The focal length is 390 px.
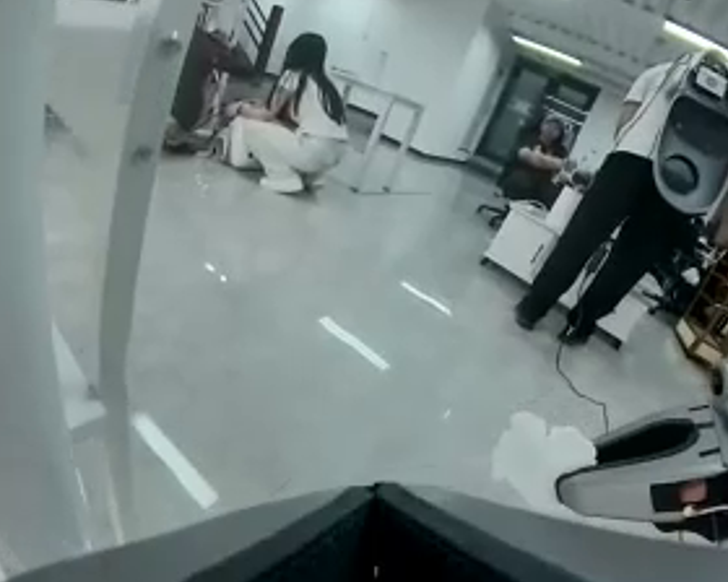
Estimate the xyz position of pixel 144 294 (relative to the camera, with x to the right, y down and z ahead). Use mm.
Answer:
(-647, 10, 1069)

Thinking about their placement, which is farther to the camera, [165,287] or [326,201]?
[326,201]

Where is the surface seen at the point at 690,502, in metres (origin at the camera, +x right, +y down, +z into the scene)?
(0.177, 0.115, 0.159)

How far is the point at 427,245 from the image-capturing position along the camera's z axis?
237.2 centimetres

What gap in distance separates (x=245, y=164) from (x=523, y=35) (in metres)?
4.096

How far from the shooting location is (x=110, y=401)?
284 millimetres

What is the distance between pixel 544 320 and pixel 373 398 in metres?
1.370

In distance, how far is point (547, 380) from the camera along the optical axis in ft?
4.841

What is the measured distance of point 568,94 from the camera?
14.531 ft

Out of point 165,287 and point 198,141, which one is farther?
point 198,141

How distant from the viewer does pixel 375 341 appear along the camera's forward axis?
1.291 m

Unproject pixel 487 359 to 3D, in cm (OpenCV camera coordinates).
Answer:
(47.2, 26.3, 144.3)

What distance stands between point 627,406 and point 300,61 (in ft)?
7.899

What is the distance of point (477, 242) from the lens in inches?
113.01

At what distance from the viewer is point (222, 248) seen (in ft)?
4.798

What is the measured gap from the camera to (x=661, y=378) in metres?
1.966

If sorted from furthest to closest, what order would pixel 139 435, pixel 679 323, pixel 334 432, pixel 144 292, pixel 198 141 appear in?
pixel 679 323 → pixel 198 141 → pixel 144 292 → pixel 334 432 → pixel 139 435

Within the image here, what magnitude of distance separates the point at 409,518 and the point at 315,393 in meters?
0.932

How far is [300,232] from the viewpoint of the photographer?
1.854 meters

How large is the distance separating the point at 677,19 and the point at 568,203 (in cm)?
342.8

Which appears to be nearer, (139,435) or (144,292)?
(139,435)

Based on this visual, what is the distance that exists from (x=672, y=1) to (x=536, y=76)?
1.889 metres

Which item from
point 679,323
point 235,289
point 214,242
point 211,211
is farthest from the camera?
point 679,323
